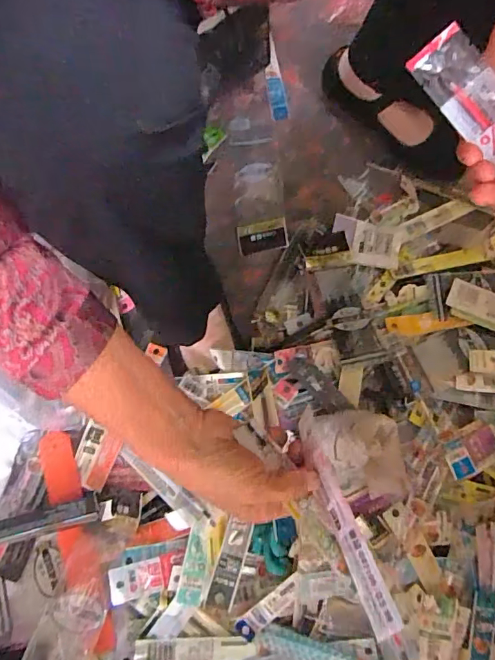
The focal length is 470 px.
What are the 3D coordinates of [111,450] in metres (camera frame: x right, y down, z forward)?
(-0.155, 0.138, 0.554)

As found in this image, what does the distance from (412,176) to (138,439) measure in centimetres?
50.7

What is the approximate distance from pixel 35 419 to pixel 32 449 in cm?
8.1

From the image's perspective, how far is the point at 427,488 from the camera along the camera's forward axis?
1.587 ft

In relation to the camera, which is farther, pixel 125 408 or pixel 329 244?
pixel 329 244

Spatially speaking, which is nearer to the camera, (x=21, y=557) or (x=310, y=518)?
(x=310, y=518)

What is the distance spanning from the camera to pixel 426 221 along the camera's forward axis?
0.605m

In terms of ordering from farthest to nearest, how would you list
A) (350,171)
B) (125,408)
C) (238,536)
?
(350,171), (238,536), (125,408)

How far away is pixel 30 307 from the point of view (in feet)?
1.010

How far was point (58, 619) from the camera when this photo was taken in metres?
0.479

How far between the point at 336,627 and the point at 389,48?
0.619 meters

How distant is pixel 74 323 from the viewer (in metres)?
0.320

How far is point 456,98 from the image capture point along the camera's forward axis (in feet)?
0.828

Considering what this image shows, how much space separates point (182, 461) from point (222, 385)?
202 millimetres

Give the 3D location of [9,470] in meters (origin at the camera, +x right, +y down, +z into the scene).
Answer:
(-0.273, 0.162, 0.567)

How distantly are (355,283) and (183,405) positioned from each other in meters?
0.310

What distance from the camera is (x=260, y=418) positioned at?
0.512 meters

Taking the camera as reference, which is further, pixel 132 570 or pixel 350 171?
pixel 350 171

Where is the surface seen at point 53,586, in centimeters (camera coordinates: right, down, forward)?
(-20.1, 26.7, 51.0)

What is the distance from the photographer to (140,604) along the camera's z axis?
510mm

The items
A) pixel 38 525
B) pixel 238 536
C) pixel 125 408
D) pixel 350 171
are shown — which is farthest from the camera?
pixel 350 171

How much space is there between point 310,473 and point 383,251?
1.120 feet

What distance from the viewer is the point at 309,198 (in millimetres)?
617
